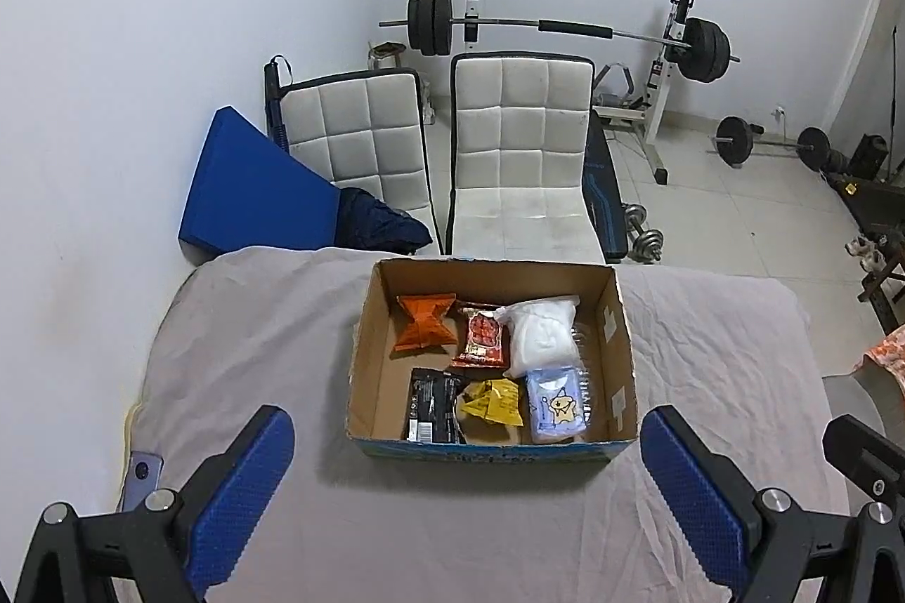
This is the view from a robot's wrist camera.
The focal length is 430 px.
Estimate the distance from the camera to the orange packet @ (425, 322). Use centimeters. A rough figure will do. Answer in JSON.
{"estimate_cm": 59}
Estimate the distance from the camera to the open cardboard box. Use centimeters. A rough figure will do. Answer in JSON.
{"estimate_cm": 56}
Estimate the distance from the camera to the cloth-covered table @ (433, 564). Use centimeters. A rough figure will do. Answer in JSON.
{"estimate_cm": 44}
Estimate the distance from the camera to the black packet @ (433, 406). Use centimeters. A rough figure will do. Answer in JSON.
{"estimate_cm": 55}
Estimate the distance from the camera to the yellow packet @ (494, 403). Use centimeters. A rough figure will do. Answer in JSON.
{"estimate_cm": 52}
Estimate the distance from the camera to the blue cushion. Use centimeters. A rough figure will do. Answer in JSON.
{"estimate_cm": 78}
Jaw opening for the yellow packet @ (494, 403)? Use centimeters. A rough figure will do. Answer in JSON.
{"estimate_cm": 6}
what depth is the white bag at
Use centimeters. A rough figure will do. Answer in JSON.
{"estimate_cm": 57}
